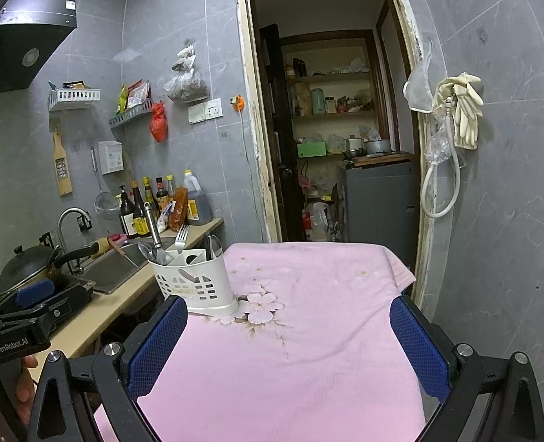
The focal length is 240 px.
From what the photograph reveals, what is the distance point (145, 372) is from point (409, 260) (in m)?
1.597

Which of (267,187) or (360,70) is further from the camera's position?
(360,70)

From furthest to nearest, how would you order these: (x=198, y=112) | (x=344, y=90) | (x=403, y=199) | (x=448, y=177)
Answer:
(x=344, y=90) → (x=403, y=199) → (x=198, y=112) → (x=448, y=177)

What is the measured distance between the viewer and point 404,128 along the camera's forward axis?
4.990 feet

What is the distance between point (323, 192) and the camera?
212.7 centimetres

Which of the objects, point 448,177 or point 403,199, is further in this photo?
point 403,199

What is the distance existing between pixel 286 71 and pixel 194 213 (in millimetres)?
1656

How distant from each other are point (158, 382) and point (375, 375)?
0.344 meters

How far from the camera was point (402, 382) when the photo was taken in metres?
0.241

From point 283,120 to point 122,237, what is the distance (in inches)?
53.92

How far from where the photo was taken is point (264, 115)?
97.8 cm

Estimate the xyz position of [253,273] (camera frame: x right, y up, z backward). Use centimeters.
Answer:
(-4.8, -13.4, -60.2)

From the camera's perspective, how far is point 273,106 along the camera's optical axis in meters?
1.693

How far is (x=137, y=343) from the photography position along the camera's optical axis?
0.072 metres

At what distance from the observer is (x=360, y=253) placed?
61.9 cm

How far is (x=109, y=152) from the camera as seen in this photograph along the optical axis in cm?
94.3

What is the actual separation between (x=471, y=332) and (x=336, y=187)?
147.9 cm

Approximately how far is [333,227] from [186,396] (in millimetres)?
1847

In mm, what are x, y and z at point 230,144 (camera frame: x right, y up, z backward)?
(-184, 332, -1004)

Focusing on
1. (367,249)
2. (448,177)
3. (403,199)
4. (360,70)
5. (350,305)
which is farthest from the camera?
(360,70)

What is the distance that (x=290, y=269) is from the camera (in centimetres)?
60.2

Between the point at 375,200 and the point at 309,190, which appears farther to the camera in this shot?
the point at 309,190

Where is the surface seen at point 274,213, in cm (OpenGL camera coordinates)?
(1.0, 3.3, -108.4)
